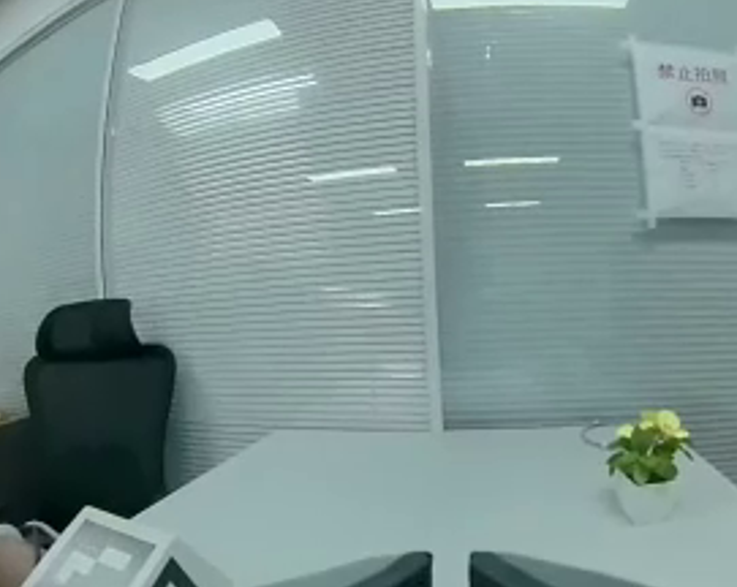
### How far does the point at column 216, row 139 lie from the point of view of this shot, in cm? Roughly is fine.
About 115 cm.

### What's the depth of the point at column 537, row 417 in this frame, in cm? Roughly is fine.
About 88 cm.

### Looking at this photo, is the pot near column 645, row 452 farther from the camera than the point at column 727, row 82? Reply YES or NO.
NO.

